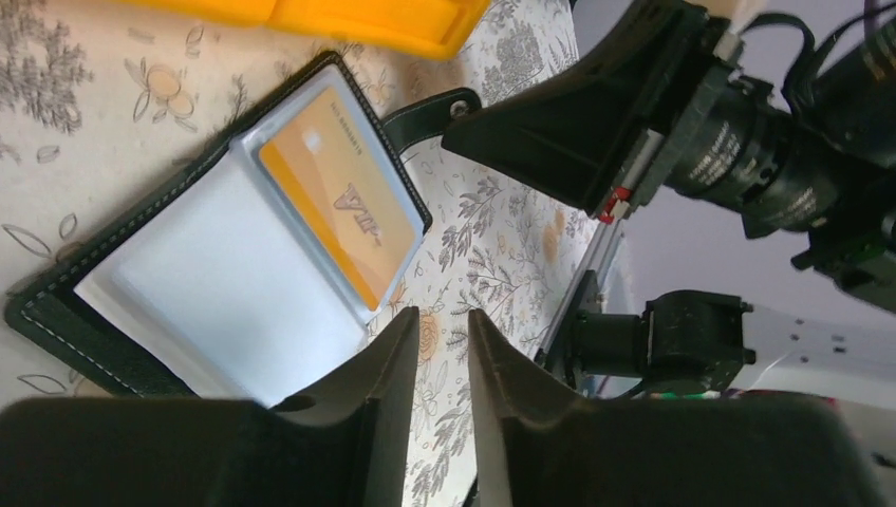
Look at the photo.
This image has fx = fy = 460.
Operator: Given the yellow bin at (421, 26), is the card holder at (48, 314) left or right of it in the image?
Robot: Left
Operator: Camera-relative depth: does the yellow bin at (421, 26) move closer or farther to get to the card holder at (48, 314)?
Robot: Closer
